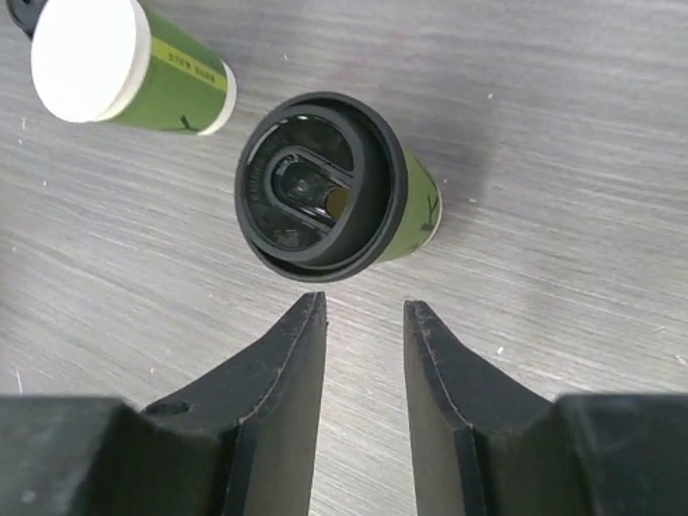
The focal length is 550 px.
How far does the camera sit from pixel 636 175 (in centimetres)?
28.8

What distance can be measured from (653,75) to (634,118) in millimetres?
25

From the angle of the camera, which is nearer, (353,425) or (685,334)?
(685,334)

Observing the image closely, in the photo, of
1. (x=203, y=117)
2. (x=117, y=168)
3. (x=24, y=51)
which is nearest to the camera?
(x=203, y=117)

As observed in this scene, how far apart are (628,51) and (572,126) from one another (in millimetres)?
49

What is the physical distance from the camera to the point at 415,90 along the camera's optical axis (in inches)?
13.70

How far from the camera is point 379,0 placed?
36.0 cm

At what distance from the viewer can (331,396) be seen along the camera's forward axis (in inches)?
14.74

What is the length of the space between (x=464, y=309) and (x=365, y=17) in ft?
0.671

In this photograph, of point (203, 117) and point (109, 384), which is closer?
point (203, 117)

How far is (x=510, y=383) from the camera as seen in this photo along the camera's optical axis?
8.7 centimetres

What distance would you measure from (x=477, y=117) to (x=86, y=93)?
0.764 ft

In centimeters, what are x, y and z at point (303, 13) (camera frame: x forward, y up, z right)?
(38.7, 17.4, -2.9)

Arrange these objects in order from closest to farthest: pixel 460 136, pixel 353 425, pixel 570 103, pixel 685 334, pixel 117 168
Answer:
1. pixel 685 334
2. pixel 570 103
3. pixel 460 136
4. pixel 353 425
5. pixel 117 168

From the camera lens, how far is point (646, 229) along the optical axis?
11.25 inches

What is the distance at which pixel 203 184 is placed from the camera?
0.427m

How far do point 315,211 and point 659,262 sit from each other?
0.611ft

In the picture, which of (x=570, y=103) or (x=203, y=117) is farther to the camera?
(x=203, y=117)

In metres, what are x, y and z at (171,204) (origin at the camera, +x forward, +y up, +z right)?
(0.442, 0.043, -0.137)

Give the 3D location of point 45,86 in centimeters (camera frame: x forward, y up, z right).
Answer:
(34.0, 10.5, -18.3)

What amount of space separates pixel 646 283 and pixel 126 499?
0.304 metres

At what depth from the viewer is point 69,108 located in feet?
1.088

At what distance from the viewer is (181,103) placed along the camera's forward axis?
0.366m
